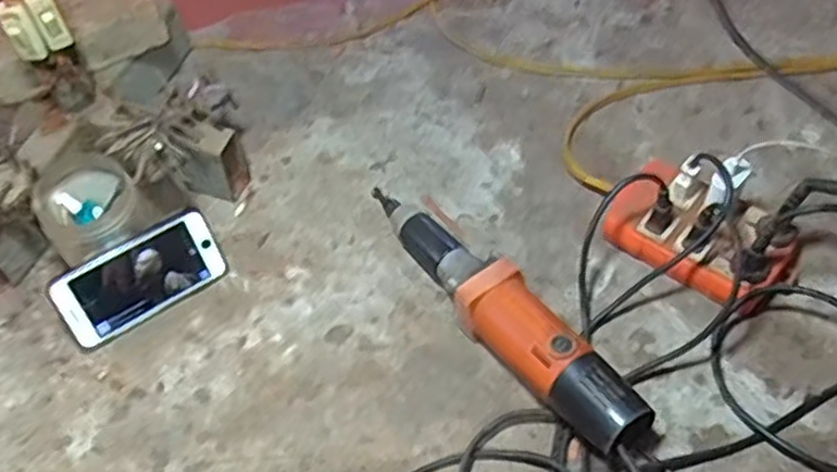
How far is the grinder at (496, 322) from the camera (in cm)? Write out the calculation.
Edge pixels: (378, 188), (621, 443)
Actual span parallel to the image plane ≈ 33.6 cm
Span in the image = sqrt((621 - 378)^2 + (443 - 188)^2) = 352 px
Focal length ≈ 780 px
Distance = focal length * actual span / span in the image = 780 * 33.6 / 352 = 74.5 cm
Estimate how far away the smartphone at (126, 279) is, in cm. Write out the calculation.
Edge pixels: (62, 321), (215, 238)
Actual span parallel to the image plane ≈ 17.2 cm
Span in the image = sqrt((215 - 62)^2 + (321 - 238)^2) = 174 px
Distance = focal length * actual span / span in the image = 780 * 17.2 / 174 = 77.1 cm
